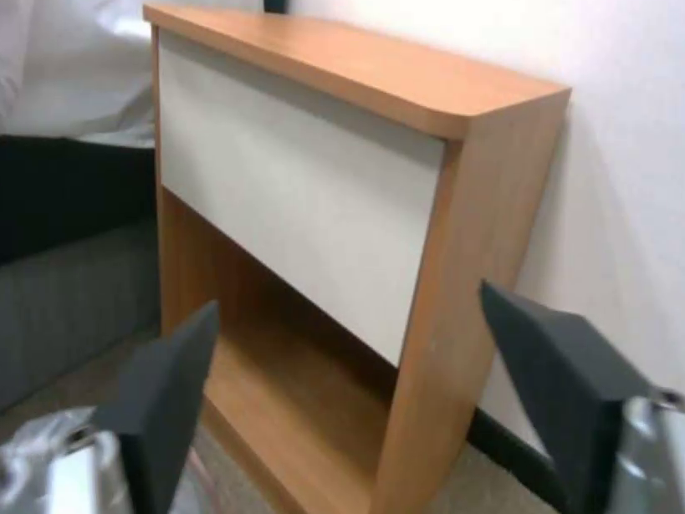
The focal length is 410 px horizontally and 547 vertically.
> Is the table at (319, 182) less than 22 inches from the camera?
Yes
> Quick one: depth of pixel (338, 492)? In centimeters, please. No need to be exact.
Roughly 49 centimeters from the viewpoint.
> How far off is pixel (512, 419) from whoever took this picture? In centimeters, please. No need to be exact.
Depth: 66 centimeters.
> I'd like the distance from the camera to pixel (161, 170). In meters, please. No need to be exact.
Roughly 0.51 meters.
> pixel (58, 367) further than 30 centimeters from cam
Yes
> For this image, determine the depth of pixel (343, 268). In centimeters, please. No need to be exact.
The camera is 36 centimeters from pixel (343, 268).
